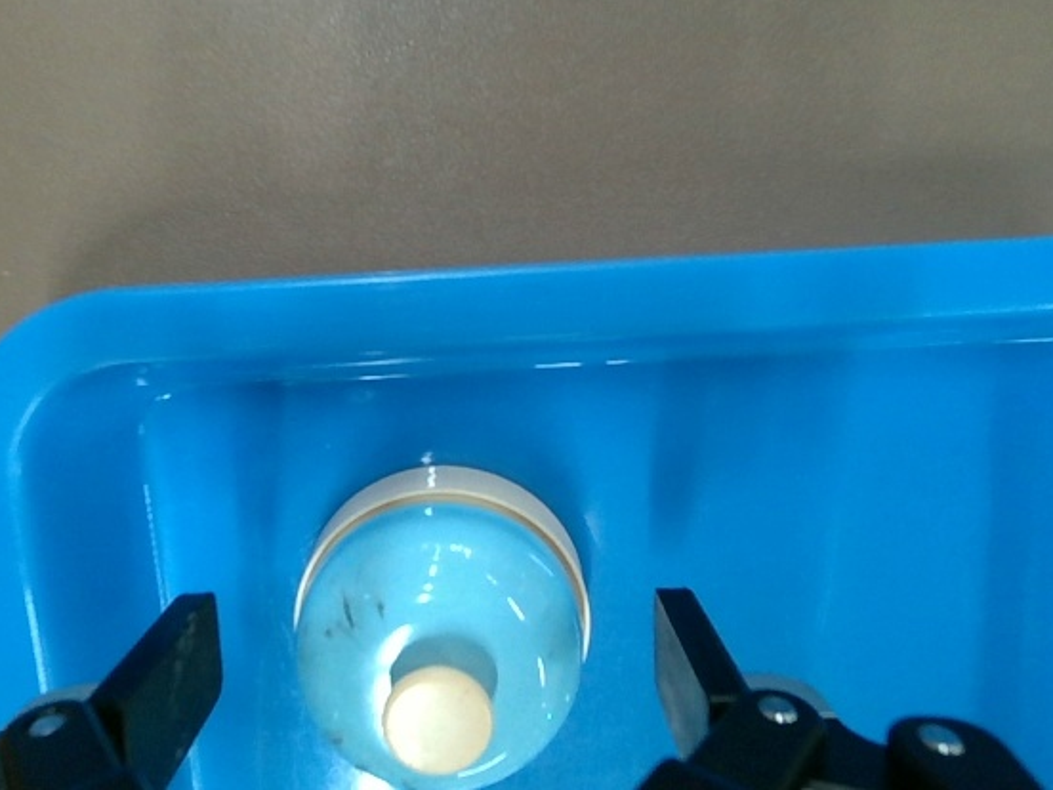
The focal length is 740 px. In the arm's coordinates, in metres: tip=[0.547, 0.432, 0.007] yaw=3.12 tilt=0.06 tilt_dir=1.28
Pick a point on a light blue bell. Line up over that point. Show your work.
Light blue bell: at (441, 609)
Going straight down, the gripper lands at: (436, 603)
Offset right in the image ~ 0.004 m
Offset up in the image ~ 0.014 m
Image right, in the arm's axes = (cos(yaw), sin(yaw)) = (cos(3.12), sin(3.12)) = (-1.000, 0.022)
Image up, in the arm's axes = (-sin(yaw), cos(yaw)) = (-0.022, -1.000)
Move = offset right * image right + offset up * image up = 0.004 * (-1.000, 0.022) + 0.014 * (-0.022, -1.000) = (-0.004, -0.014) m
New position = tip + move = (0.547, 0.432) + (-0.004, -0.014) = (0.543, 0.418) m
Distance to move = sqrt((-0.004)**2 + (-0.014)**2) = 0.015 m
Lined up to begin with (within 0.02 m)? 0.015 < 0.02, so yes
